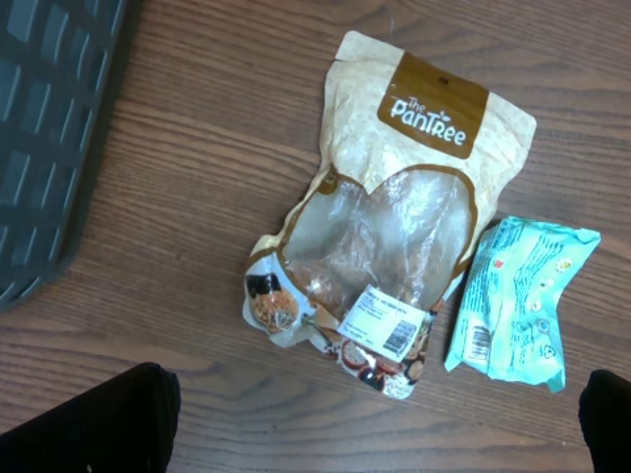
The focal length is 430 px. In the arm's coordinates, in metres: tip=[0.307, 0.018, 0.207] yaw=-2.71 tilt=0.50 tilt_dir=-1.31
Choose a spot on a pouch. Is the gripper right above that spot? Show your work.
Pouch: at (406, 184)
Where the gripper would land: (347, 299)
Gap right in the picture ≈ 0.038 m
Gap up in the picture ≈ 0.075 m
Picture right, in the arm's axes = (cos(yaw), sin(yaw)) = (cos(-2.71), sin(-2.71)) = (-0.908, -0.418)
Picture up, in the arm's axes = (-sin(yaw), cos(yaw)) = (0.418, -0.908)
Move = gap right × picture right + gap up × picture up = 0.038 × (-0.908, -0.418) + 0.075 × (0.418, -0.908) = (-0.003, -0.084) m
Target = tip + move = (0.307, 0.018) + (-0.003, -0.084) = (0.304, -0.066) m
Length of the move = √((-0.003)² + (-0.084)²) = 0.084 m
Lined up (within 0.02 m)? 0.084 ≥ 0.02, so no
